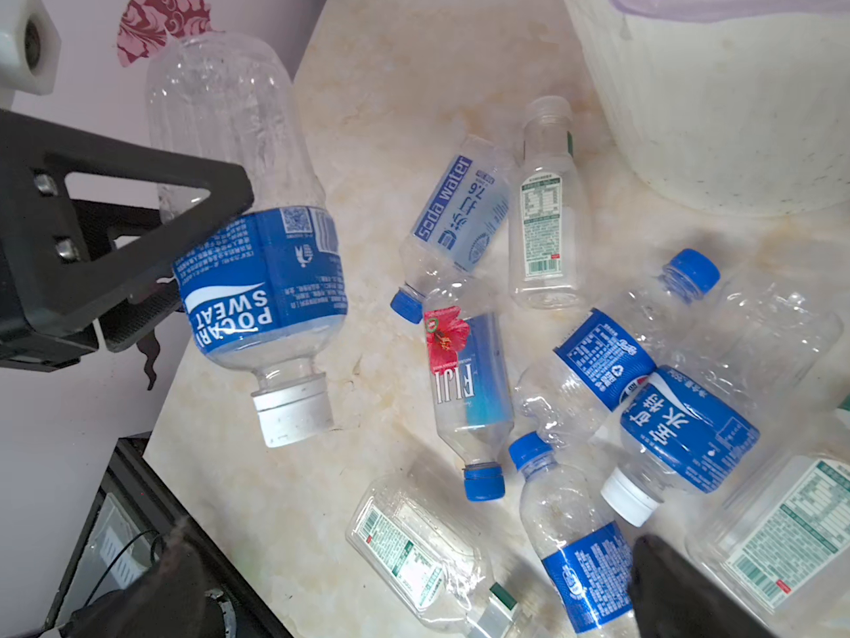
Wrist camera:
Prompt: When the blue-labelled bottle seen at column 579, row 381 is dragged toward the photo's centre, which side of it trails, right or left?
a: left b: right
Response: b

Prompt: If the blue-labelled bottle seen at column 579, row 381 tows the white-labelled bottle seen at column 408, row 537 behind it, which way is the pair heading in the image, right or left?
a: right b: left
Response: a

